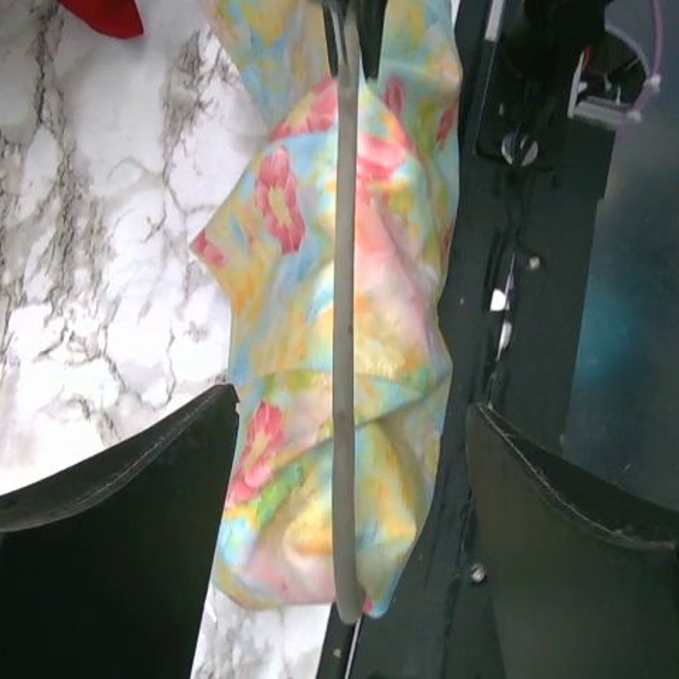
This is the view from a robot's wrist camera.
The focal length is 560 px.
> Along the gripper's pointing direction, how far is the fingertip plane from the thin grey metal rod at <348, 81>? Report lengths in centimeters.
12.6 centimeters
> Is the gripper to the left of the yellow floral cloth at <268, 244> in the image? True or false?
False
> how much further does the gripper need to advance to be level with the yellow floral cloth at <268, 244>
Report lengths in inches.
5.7 inches
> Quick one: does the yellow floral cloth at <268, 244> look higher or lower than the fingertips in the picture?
Higher
